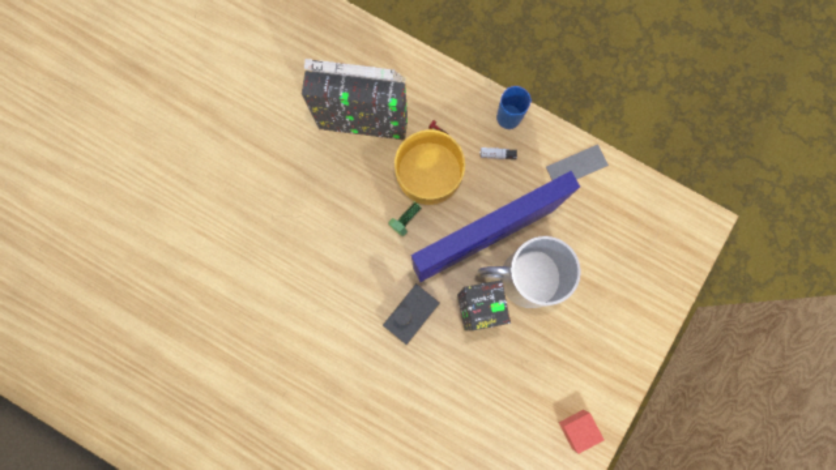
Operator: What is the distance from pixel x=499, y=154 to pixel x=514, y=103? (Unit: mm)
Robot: 76
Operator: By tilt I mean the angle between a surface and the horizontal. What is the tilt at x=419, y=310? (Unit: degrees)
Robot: 0
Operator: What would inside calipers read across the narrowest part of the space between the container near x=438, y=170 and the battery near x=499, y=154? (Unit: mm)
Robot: 28
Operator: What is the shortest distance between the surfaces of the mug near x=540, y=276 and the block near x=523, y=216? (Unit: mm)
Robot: 23
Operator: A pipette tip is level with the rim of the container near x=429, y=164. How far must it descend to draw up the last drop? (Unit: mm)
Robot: 48
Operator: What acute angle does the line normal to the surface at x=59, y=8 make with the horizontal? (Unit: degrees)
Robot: 90
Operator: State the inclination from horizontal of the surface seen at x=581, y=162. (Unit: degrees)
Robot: 0
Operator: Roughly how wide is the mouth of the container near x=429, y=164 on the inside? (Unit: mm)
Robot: 88
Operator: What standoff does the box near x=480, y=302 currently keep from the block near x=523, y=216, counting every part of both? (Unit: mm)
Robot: 37
